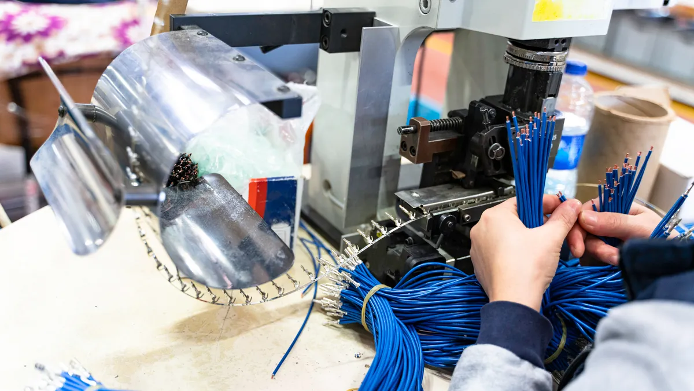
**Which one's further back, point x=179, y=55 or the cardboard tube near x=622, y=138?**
the cardboard tube near x=622, y=138

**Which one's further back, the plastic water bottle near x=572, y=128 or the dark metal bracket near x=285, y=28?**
the plastic water bottle

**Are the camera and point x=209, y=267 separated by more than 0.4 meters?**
yes

